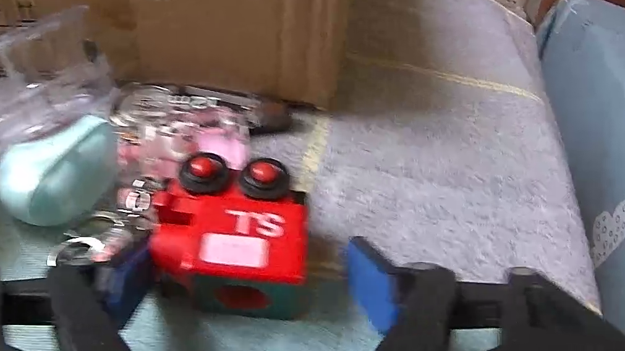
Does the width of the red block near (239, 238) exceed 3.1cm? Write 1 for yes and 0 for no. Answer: 1
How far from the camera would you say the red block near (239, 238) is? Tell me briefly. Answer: 12.4cm or so.
